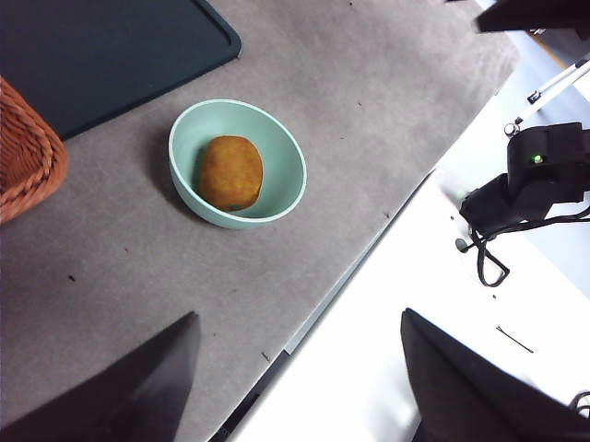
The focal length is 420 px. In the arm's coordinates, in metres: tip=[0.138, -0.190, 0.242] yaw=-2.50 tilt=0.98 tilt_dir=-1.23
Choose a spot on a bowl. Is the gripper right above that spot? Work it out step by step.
Bowl: at (212, 119)
Where the gripper would land: (179, 419)
Gap right in the picture ≈ -0.015 m, ignoring height (the point only appears right of the landing spot because of the viewpoint)
Gap up in the picture ≈ 0.239 m
Picture right, in the arm's axes = (cos(yaw), sin(yaw)) = (cos(-2.50), sin(-2.50)) = (-0.801, -0.598)
Picture up, in the arm's axes = (-sin(yaw), cos(yaw)) = (0.598, -0.801)
Move = gap right * picture right + gap up * picture up = -0.015 * (-0.801, -0.598) + 0.239 * (0.598, -0.801) = (0.155, -0.182) m
Goal = tip + move = (0.138, -0.190) + (0.155, -0.182) = (0.293, -0.372) m
Length of the move = sqrt(0.155^2 + (-0.182)^2) = 0.239 m
Lined up (within 0.02 m)? 0.239 >= 0.02, so no
